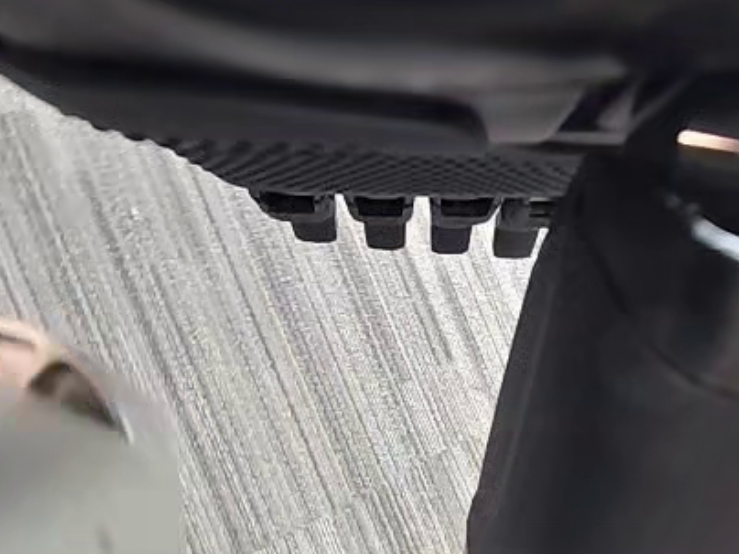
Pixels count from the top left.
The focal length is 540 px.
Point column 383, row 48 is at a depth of 2.0 inches.
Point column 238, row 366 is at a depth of 22.4 inches.
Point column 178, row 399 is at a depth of 21.4 inches.
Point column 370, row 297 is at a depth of 24.8 inches.
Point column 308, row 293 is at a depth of 24.0 inches.
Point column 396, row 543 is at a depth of 22.4 inches.
